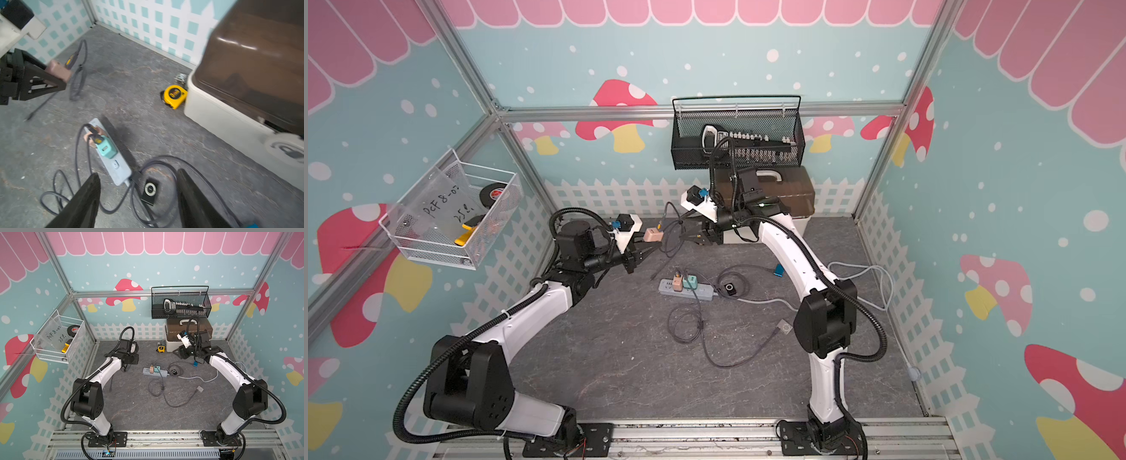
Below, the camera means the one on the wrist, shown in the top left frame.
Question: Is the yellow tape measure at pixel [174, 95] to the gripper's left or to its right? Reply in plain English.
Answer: In the photo, the yellow tape measure at pixel [174, 95] is found to the right of the gripper.

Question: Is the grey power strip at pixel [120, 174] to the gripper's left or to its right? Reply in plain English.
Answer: In the photo, the grey power strip at pixel [120, 174] is found to the left of the gripper.

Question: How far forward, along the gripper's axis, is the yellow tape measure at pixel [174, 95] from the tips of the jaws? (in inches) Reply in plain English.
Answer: In the gripper's forward direction, the gap from the tips to the yellow tape measure at pixel [174, 95] measures 10.2 inches.

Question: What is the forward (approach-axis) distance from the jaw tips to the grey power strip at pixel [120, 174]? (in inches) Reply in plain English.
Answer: The along-axis distance from the fingertips to the grey power strip at pixel [120, 174] works out to 4.8 inches.

